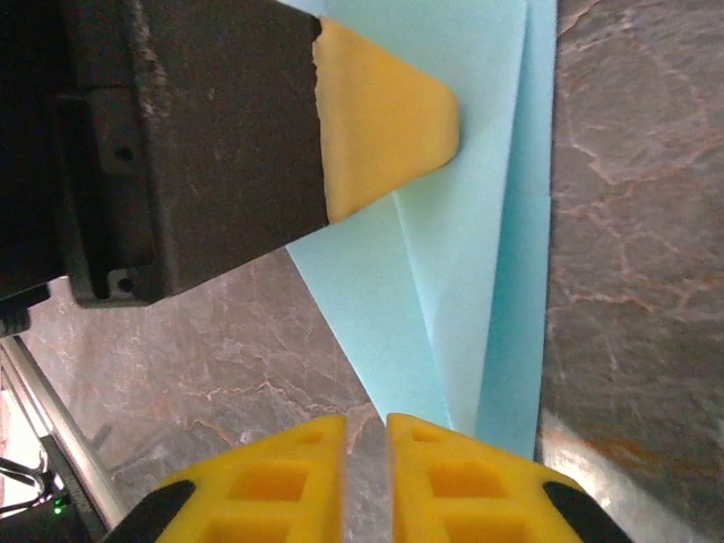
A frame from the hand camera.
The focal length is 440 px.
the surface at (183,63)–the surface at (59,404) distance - 419 mm.
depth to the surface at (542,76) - 95 mm.
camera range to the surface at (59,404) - 383 mm.
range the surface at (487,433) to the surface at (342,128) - 81 mm.
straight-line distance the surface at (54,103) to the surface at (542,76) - 97 mm.
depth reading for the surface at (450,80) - 108 mm.
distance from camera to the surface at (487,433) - 110 mm.
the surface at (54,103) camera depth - 80 mm.
